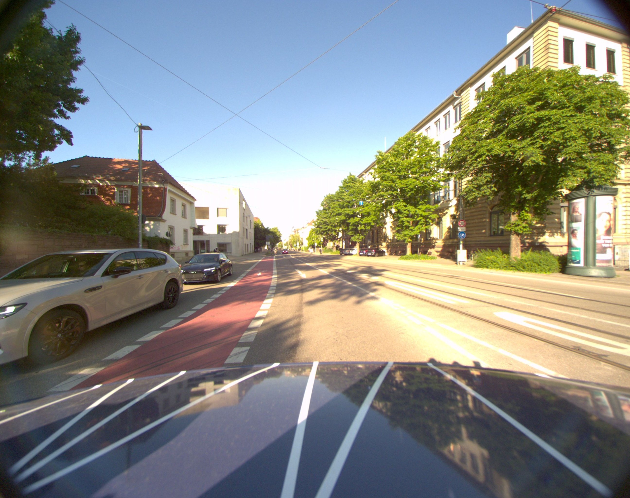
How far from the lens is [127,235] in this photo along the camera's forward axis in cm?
1463

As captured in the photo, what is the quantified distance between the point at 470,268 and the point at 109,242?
24338mm

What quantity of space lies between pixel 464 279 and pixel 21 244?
19.5 metres

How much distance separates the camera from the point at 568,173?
35.3 feet

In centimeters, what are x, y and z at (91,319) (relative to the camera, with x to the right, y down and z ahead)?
(-382, 115, 375)

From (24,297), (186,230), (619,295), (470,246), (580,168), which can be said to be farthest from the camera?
(186,230)

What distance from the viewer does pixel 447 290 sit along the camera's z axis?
833 centimetres

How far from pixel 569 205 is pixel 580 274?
12.1 feet

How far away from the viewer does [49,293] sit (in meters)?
3.37

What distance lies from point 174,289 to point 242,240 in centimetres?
4296

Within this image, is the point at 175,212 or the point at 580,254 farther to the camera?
the point at 175,212

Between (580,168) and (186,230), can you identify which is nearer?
(580,168)

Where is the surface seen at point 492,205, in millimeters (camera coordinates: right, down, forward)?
(17187, -4450, 21592)

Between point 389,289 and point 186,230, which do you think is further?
point 186,230

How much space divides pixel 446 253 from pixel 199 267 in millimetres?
27723

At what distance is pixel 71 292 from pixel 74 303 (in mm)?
278

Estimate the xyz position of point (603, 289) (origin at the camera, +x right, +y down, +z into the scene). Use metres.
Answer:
(11.49, 1.52, 8.84)

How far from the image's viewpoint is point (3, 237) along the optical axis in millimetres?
8094

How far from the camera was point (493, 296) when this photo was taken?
7474 millimetres

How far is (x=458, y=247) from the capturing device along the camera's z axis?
25844 mm

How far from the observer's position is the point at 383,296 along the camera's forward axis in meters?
7.53

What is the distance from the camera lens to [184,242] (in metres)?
27.2

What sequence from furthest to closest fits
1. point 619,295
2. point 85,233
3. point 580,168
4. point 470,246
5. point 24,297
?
point 470,246 → point 85,233 → point 580,168 → point 619,295 → point 24,297
